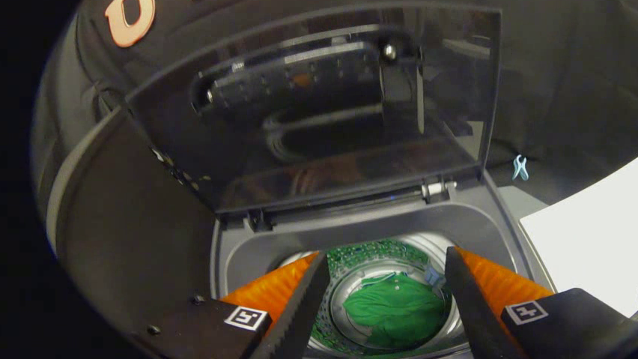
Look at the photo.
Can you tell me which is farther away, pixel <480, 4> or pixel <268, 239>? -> Pixel <480, 4>
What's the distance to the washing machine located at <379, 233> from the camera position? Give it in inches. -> ~12 inches
